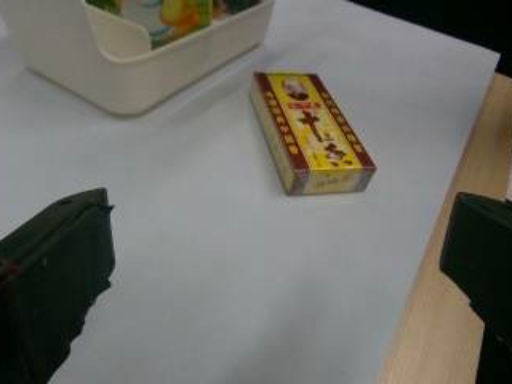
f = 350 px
- Which half of a non-mirrored copy of this photo contains the part of the cream tray near x=80, y=44, right or left?
a: left
b: right
- a
- Would turning the camera right swing it toward or away from the cream tray near x=80, y=44?
a: toward
b: away from
- b
